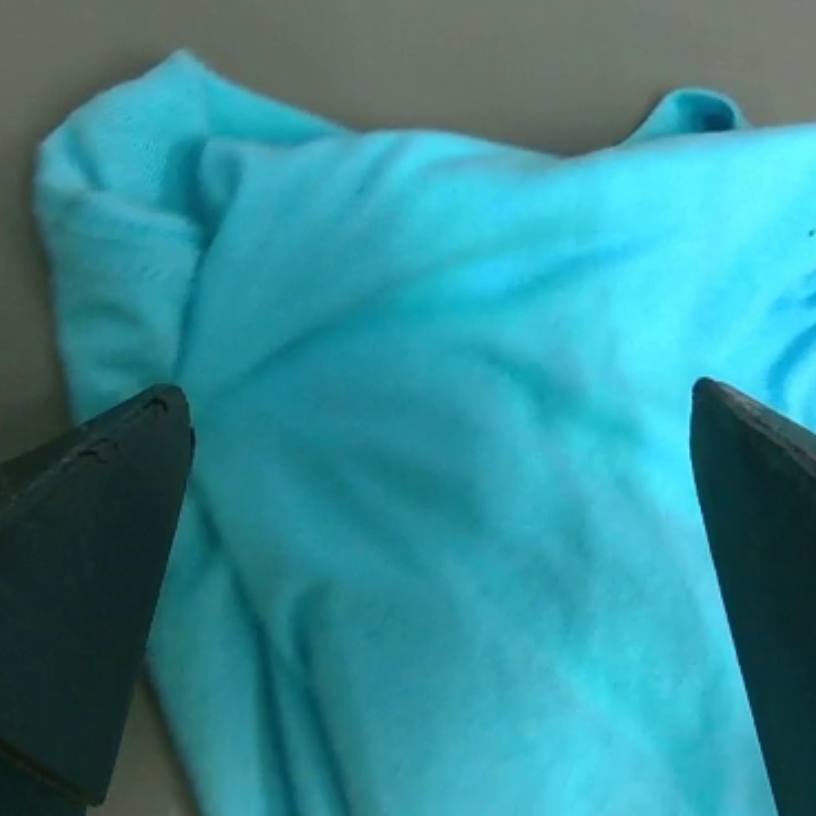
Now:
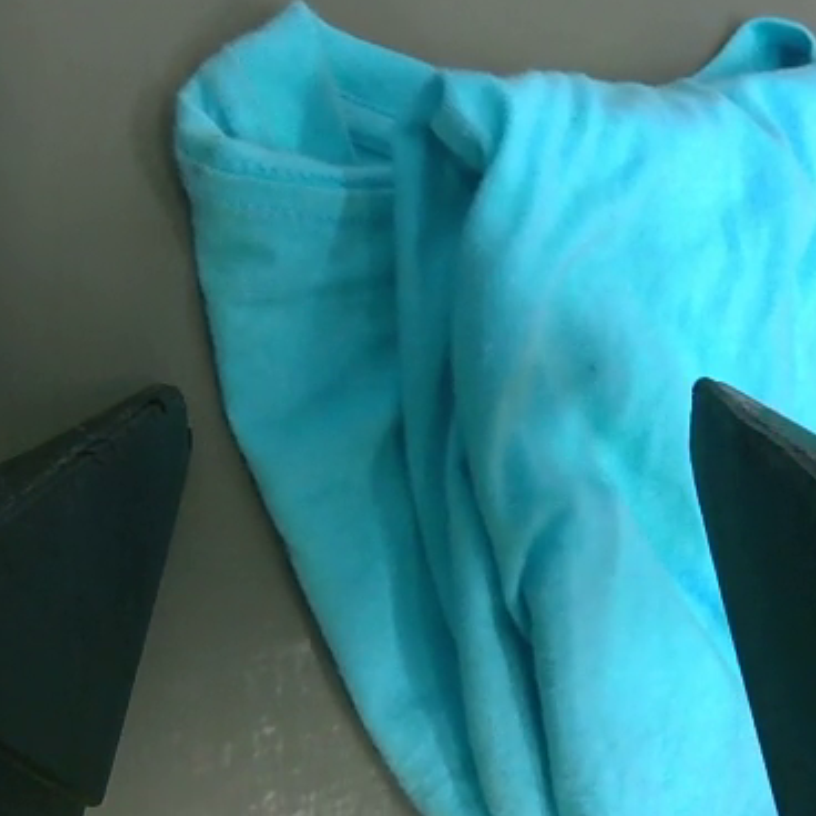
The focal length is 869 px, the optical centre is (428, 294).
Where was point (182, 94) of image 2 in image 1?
moved
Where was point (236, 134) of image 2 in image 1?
moved
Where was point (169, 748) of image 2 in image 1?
out of view
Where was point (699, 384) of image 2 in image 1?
on the gripper
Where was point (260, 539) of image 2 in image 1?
hidden
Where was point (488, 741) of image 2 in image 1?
out of view
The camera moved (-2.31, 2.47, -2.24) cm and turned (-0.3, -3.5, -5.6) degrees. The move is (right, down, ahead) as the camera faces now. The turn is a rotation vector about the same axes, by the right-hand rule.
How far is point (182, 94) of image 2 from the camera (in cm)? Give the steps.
Match in image 1: it moved, so can't triangulate
Depth by eye ~ 16.1 cm
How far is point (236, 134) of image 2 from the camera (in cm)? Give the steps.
Match in image 1: it moved, so can't triangulate
Depth by eye ~ 16.4 cm
